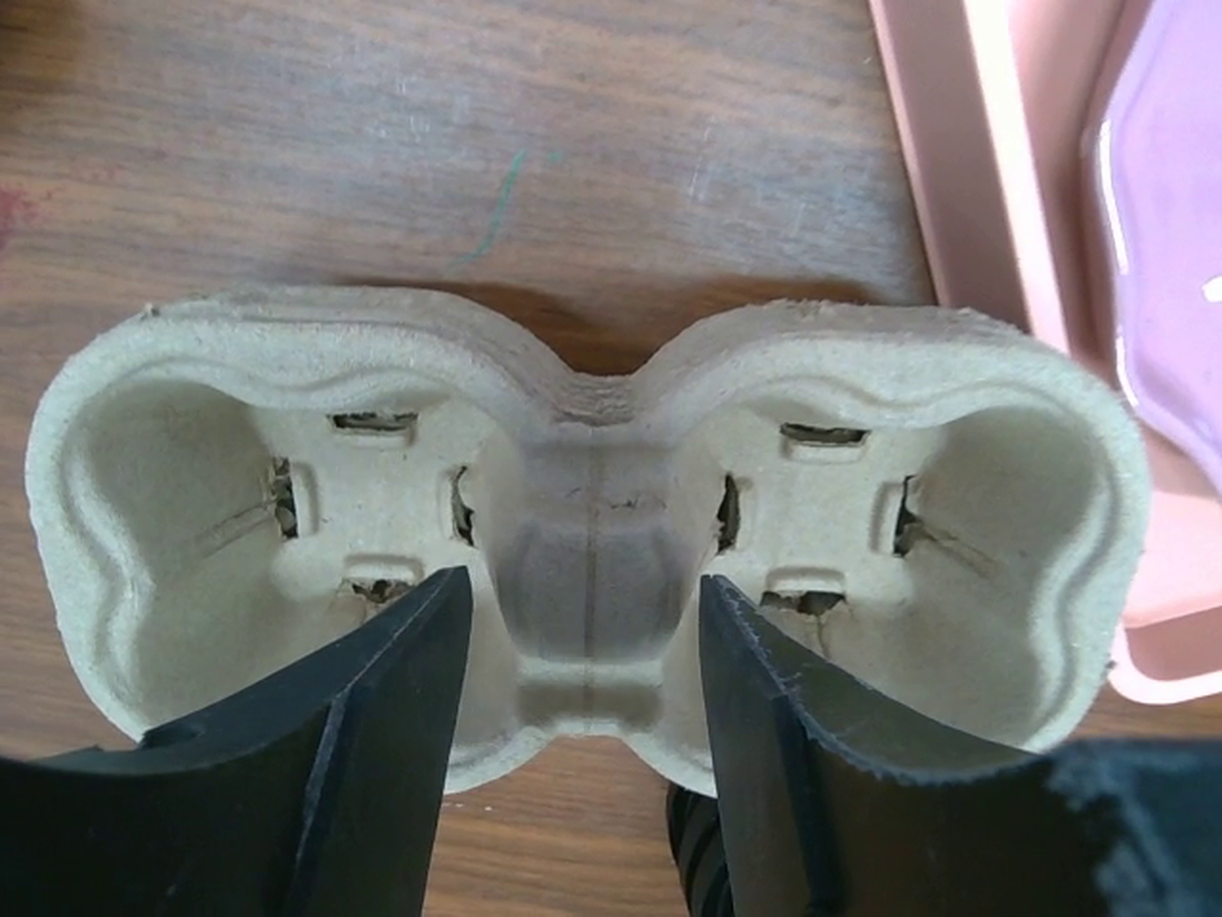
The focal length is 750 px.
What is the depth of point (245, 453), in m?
0.168
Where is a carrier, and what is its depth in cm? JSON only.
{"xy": [955, 478], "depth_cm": 16.8}
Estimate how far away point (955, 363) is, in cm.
12.7
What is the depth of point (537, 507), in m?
0.136
